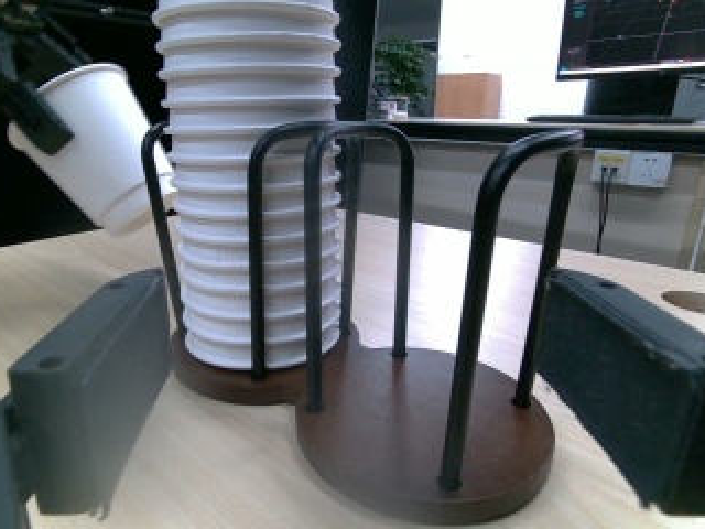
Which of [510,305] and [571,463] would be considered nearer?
[571,463]

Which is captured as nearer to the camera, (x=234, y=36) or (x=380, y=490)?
(x=380, y=490)

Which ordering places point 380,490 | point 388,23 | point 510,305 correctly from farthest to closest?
point 388,23 > point 510,305 > point 380,490

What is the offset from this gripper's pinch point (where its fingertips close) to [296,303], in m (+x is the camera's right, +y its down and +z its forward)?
(-0.026, 0.010, 0.115)

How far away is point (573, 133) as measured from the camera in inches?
5.81

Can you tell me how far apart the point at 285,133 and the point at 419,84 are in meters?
4.480

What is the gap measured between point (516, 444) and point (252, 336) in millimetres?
119

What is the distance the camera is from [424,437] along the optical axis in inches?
7.52

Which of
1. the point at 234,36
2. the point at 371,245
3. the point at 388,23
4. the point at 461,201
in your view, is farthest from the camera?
the point at 388,23

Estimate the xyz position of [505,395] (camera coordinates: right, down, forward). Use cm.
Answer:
(6.8, 5.9, 22.0)

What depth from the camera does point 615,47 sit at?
1.549 metres

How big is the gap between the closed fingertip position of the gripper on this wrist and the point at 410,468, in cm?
9.2

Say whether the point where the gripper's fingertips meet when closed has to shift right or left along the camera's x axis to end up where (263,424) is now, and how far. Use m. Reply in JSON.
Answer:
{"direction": "left", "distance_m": 0.039}

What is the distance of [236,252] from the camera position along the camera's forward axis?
0.702 feet

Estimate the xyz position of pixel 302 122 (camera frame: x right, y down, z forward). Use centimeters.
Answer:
(-2.1, -6.0, 20.2)

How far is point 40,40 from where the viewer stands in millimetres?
320

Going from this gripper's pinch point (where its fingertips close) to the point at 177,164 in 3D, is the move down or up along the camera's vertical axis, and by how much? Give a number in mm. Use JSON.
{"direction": "up", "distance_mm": 55}

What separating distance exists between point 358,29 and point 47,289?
1.110 metres

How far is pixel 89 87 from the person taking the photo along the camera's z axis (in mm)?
288

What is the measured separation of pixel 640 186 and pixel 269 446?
1.376 metres

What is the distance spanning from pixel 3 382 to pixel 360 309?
0.711 ft

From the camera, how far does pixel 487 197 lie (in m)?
0.130

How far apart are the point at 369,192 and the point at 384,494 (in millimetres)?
1662

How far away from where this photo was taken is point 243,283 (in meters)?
0.218

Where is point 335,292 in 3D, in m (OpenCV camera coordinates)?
(-0.009, 0.014, 0.250)

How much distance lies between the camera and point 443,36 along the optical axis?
4.331 m
